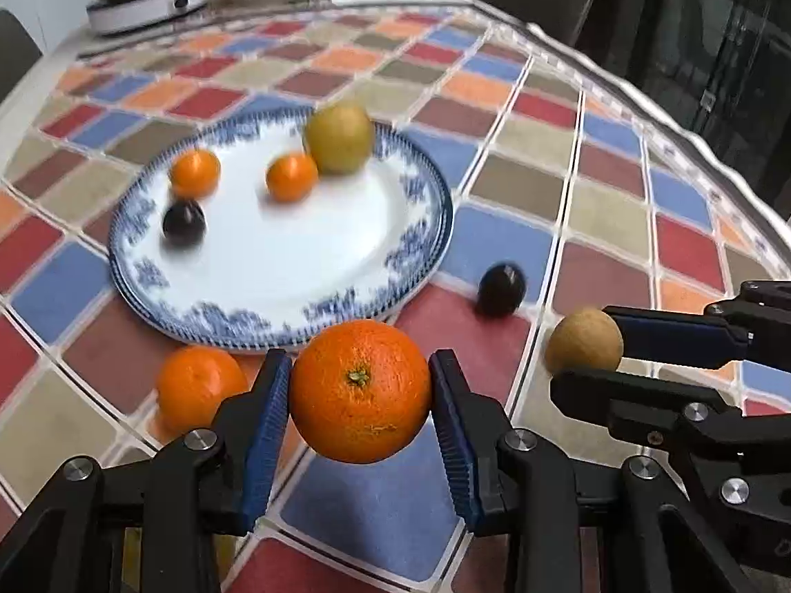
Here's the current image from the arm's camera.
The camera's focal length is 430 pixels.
If the gripper traveled in a straight line from the camera to each object, which trip would be longer, the tangerine at <193, 175> or the large orange at <358, 395>? Format: JSON -> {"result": "the tangerine"}
After a horizontal flip of the image, would the large orange at <358, 395> sit on the left side of the tangerine at <193, 175>? Format: JSON -> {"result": "yes"}
Dragging the blue-patterned white plate at <274, 274> to the left in the image: toward the centre or away from the centre? Format: JSON -> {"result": "away from the centre"}
Under the convention that brightness falls off with distance from the lens in a depth image, which object shows up more dimly, the tangerine at <193, 175> or the large orange at <358, 395>? Format: JSON -> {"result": "the tangerine"}
Scanning this photo from bottom to top, which of the tangerine at <193, 175> or the large orange at <358, 395> do you reach last? Format: JSON -> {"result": "the tangerine"}
A crop window is centered on the large orange at <358, 395>. To re-center it on the tangerine at <193, 175>, which way should it slide, right or left? Format: JSON -> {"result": "left"}
